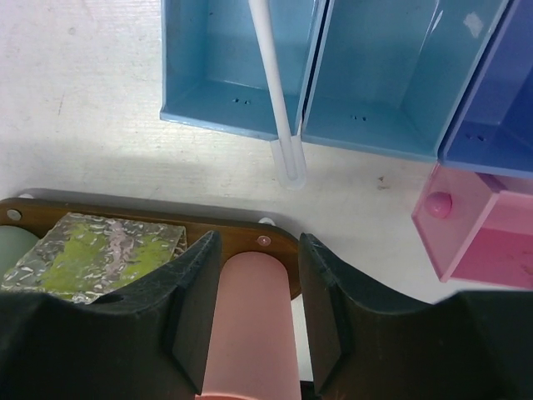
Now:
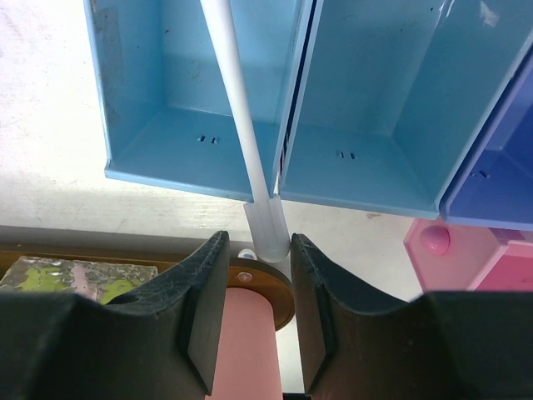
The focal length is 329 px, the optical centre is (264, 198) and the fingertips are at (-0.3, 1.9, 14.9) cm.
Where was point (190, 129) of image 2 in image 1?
[226, 94]
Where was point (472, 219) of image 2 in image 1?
[467, 164]
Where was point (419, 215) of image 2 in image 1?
[420, 161]
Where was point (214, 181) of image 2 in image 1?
[247, 124]
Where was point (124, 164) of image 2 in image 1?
[175, 109]
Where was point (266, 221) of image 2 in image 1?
[287, 156]
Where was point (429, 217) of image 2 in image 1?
[428, 163]
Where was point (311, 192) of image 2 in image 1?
[327, 136]
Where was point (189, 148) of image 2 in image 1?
[226, 105]
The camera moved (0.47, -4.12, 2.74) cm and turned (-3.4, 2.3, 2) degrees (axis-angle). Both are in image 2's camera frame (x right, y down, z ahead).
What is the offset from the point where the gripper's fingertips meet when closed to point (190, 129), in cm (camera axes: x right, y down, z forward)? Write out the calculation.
Same point in image 1: (226, 94)
Lens distortion: small
With the camera's turn undone = (226, 94) rotated by (3.4, -2.3, -2) degrees = (208, 73)
Shift in y = 73 − 129 = -56 px
Pixels from centre = 73 − 198 = -125 px
Depth = (focal length × move down − pixels from centre × move ahead) ÷ shift = (329 × (-4.12) − (-125) × 2.74) ÷ (-56) = (-1355.48 − (-342.5)) ÷ (-56) = -1012.98 ÷ (-56) = 18.1 cm
Right of the camera = (x − centre x) × depth ÷ focal length = (190 − 264) × 18.1 ÷ 329 = -4.1 cm
Down from the camera = (y − centre y) × depth ÷ focal length = (129 − 198) × 18.1 ÷ 329 = -3.8 cm
Offset = (right, down, depth) − fingertips = (-4.1, -3.8, 18.1) − (-0.3, 1.9, 14.9) = (-3.8, -5.7, 3.2) cm
If I closed now, would that point be between the fingertips? no
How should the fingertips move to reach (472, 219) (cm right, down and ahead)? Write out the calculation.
Same point in image 1: (467, 164)
Lens distortion: small
With the camera's turn undone = (467, 164) rotated by (3.4, -2.3, -2) degrees = (449, 138)
Shift in y = 138 − 219 = -81 px
Pixels from centre = 138 − 198 = -60 px
Depth = (focal length × move down − pixels from centre × move ahead) ÷ shift = (329 × (-4.12) − (-60) × 2.74) ÷ (-81) = (-1355.48 − (-164.4)) ÷ (-81) = -1191.08 ÷ (-81) = 14.7 cm
Right of the camera = (x − centre x) × depth ÷ focal length = (472 − 264) × 14.7 ÷ 329 = 9.3 cm
Down from the camera = (y − centre y) × depth ÷ focal length = (219 − 198) × 14.7 ÷ 329 = 0.9 cm
Offset = (right, down, depth) − fingertips = (9.3, 0.9, 14.7) − (-0.3, 1.9, 14.9) = (9.6, -1.0, -0.2) cm
If I closed now, would that point be between the fingertips? no
